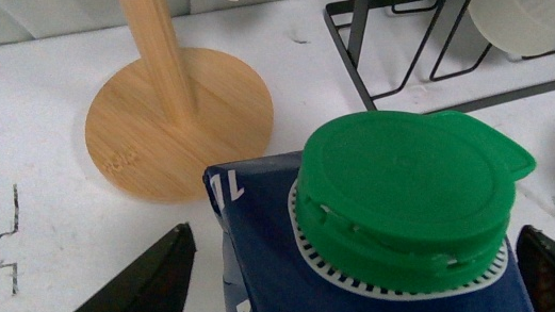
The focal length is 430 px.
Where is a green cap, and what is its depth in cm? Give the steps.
Location: (409, 196)
Edges: (304, 151), (503, 236)
Span in pixels = √((503 - 304)² + (236 - 151)²) = 216 px
Actual span ≈ 3.1 cm
Depth = focal length · actual span / span in pixels = 430 · 3.1 / 216 = 6.2 cm
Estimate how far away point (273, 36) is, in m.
0.35
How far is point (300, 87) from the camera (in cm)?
32.1
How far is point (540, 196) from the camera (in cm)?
28.4
